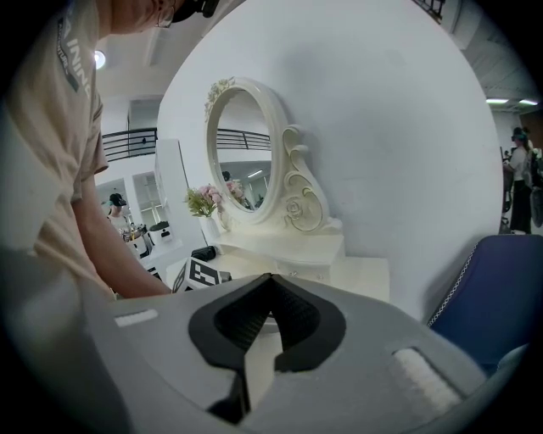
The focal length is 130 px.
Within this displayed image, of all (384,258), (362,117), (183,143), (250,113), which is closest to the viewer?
(362,117)

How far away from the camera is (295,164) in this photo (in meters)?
0.344

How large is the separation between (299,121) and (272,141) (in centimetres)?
10.5

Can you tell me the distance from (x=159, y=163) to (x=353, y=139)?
1.570m

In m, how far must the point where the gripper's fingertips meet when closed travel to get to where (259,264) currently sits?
0.385

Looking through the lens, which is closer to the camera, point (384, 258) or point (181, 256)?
point (384, 258)

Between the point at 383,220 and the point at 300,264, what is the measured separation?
248 mm

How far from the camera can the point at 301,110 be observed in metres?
0.315

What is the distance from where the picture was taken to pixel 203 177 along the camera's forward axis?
0.868 meters

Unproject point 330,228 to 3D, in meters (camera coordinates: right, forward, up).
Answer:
(0.163, 0.336, -0.040)

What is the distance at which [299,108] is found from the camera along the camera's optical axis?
1.033ft

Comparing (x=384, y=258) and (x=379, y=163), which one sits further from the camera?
(x=384, y=258)

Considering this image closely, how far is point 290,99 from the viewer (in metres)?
0.318

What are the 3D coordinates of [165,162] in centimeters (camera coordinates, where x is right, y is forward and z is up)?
(-109.1, 105.3, 53.5)

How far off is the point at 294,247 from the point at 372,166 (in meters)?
0.295

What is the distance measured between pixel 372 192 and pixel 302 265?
25.5 cm

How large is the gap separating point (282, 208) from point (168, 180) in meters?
1.318

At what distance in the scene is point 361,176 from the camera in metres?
0.285

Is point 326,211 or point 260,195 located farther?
point 260,195

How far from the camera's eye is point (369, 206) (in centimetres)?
29.1

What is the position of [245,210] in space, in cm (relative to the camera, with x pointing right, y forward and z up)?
(-12.9, 62.5, 1.7)

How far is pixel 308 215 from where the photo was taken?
14.33 inches

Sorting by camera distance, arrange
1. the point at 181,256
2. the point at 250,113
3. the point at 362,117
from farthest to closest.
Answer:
the point at 181,256 > the point at 250,113 > the point at 362,117

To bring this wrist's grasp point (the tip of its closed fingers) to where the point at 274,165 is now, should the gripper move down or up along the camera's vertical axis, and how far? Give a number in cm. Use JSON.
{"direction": "up", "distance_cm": 20.1}

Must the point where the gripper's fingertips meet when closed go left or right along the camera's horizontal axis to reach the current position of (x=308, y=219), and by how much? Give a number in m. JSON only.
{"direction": "right", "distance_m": 0.115}

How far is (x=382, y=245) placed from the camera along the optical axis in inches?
11.41

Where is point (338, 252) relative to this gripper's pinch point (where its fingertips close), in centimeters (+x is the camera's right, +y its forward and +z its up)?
(16.3, 16.9, -3.7)
